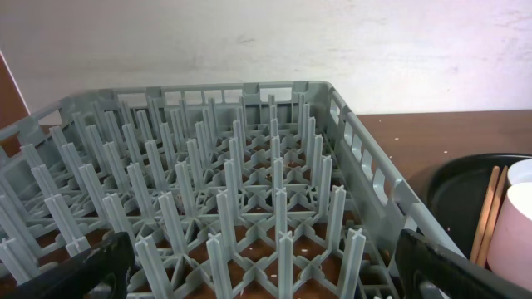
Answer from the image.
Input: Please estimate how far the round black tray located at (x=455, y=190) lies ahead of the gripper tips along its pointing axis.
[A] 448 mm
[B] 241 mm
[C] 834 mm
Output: B
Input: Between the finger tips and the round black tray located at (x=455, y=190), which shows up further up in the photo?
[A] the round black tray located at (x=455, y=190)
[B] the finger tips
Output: A
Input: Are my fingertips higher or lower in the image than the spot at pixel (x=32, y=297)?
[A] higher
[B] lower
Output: A
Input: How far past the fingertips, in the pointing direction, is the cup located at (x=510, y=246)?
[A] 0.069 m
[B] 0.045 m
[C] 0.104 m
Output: C
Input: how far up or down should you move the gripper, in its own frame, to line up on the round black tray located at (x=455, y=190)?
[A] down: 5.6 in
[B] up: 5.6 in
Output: A
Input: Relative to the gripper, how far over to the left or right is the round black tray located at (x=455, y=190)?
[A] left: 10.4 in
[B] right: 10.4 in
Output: B
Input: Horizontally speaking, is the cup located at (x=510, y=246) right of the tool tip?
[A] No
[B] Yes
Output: B
